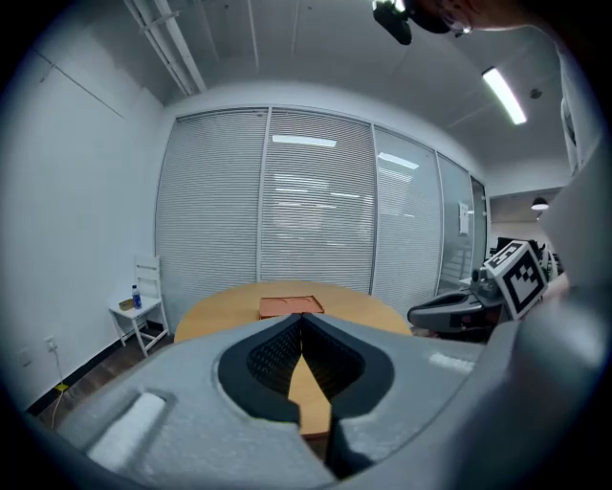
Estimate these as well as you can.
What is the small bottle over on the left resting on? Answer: A white chair
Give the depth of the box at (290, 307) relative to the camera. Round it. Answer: 54 cm
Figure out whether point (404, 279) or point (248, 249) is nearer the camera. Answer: Point (248, 249)
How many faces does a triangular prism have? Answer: A triangular prism has five faces: two triangles and three rectangles or parallelograms.
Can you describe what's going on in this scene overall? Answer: A gray gripper with black fingers points toward a wooden table that has a flat reddish-brown object on it. Behind the table are glass panels with blinds, and a white chair stands by the wall on the left. On the right is another device with a black-and-white patterned marker cube attached.
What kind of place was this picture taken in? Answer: It looks like an indoor office or lab room with glass partitions and blinds.
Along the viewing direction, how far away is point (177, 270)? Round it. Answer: 110 cm
